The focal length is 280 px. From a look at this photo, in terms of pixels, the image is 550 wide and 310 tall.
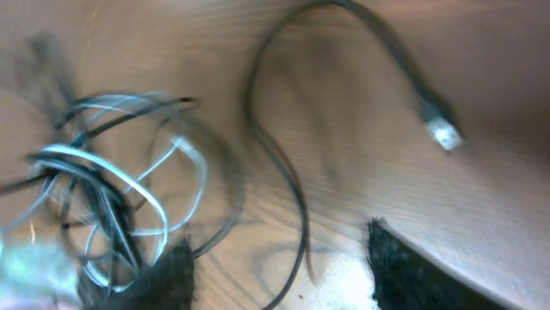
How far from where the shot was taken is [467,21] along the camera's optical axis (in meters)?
0.176

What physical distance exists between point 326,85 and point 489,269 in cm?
16.8

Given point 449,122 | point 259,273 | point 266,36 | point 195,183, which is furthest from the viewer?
point 195,183

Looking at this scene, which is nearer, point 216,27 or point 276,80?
point 276,80

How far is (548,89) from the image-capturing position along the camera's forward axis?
14.8cm

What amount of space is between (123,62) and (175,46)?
0.725ft

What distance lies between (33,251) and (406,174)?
3.298ft

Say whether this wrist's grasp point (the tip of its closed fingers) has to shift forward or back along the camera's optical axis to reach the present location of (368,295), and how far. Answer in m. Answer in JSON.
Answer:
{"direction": "back", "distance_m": 0.019}

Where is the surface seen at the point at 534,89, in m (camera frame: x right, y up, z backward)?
(0.143, 0.035, -0.151)

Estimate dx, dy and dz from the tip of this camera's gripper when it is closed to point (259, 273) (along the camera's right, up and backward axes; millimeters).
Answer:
(-13, -79, -171)

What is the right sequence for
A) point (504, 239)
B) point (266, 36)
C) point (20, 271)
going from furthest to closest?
1. point (20, 271)
2. point (266, 36)
3. point (504, 239)

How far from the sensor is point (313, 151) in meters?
0.242

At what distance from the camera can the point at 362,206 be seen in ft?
0.680

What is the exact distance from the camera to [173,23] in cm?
45.3

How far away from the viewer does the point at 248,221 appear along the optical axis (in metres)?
0.283

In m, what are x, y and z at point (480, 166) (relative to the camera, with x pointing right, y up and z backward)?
(0.123, -0.008, -0.163)

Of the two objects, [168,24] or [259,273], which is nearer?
[259,273]

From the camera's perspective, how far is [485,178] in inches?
6.31

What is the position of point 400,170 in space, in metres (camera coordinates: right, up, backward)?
(0.089, -0.012, -0.192)

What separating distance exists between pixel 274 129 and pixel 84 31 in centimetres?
82.8

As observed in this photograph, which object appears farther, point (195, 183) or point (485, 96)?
point (195, 183)

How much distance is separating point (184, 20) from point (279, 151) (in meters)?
0.296

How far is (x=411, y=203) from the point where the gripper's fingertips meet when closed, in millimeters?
130

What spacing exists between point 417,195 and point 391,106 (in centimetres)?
6.6

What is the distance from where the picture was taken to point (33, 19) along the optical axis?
0.721m

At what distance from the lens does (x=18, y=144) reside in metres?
0.730

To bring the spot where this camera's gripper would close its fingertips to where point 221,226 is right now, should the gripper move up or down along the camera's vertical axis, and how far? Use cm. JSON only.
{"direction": "down", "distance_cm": 4.6}
